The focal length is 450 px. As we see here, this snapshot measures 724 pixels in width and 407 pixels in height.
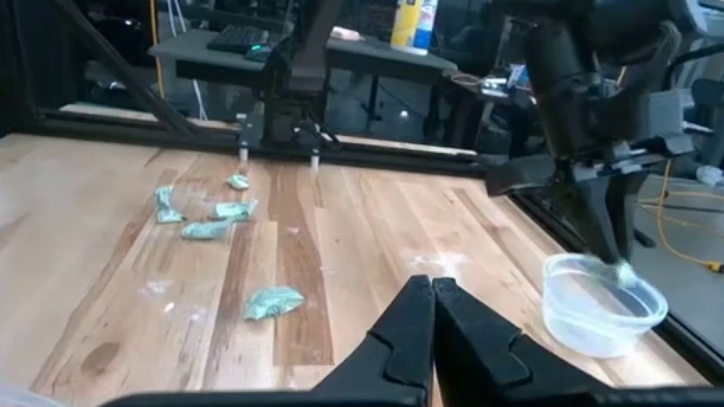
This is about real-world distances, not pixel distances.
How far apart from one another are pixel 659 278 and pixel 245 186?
257.6 centimetres

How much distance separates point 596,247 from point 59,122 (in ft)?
2.381

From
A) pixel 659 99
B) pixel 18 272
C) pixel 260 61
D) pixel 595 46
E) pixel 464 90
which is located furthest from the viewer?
pixel 464 90

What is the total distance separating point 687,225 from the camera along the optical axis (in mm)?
3181

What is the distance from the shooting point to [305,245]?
1.596 feet

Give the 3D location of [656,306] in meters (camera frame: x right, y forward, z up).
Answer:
(0.255, 0.368, -0.089)

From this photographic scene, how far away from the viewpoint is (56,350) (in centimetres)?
30.6

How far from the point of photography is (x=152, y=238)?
455 mm

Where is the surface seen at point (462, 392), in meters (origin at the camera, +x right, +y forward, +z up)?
(0.017, 0.074, -0.032)

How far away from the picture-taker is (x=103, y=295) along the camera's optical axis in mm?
365

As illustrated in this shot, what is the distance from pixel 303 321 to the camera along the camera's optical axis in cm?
36.8

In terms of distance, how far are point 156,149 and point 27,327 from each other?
0.405m

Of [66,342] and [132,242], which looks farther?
[132,242]

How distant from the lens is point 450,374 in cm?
8.1

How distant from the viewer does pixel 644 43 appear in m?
0.328

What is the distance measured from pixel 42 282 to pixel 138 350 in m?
0.118

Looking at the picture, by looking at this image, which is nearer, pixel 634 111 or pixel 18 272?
pixel 634 111

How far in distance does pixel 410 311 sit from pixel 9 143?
28.20 inches

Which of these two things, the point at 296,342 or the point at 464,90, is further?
the point at 464,90

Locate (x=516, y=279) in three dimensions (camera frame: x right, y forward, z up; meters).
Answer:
(0.168, 0.478, -0.083)

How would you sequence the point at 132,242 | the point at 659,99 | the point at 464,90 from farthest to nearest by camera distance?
the point at 464,90 → the point at 132,242 → the point at 659,99

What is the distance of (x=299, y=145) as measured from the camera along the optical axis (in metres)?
0.727

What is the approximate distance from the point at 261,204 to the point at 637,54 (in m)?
0.422
